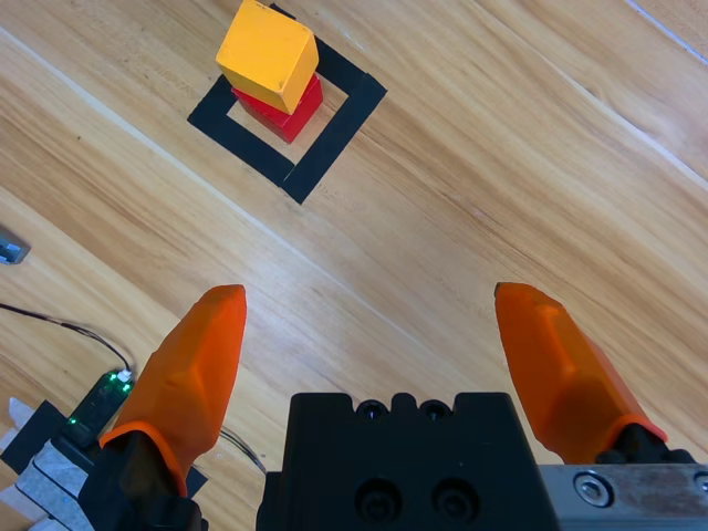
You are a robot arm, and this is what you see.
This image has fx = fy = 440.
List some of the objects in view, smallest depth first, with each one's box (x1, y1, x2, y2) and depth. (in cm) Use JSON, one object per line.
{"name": "gray metal part", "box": [540, 465, 708, 531], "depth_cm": 7.1}
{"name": "yellow cube", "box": [217, 0, 319, 114], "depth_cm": 22.8}
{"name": "red cube", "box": [232, 74, 323, 143], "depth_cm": 28.2}
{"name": "gray metal part", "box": [0, 226, 30, 264], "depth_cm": 29.9}
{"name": "gray metal part", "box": [15, 441, 93, 531], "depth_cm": 29.9}
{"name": "black tape square", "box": [188, 38, 386, 204], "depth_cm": 30.8}

